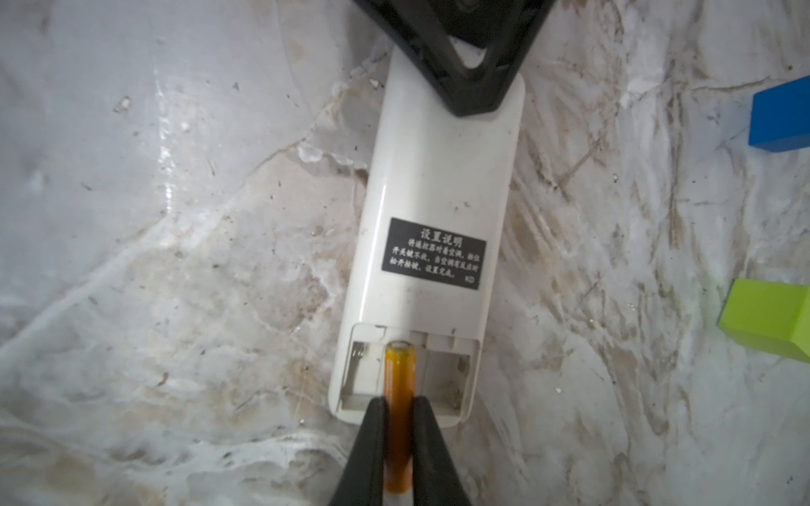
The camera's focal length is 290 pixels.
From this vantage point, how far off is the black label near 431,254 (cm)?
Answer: 9.8 cm
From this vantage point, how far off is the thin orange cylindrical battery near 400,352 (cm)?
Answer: 9.0 cm
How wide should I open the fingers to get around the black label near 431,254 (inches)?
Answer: 0.7 in
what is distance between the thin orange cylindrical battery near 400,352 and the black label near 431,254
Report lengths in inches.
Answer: 1.3 in
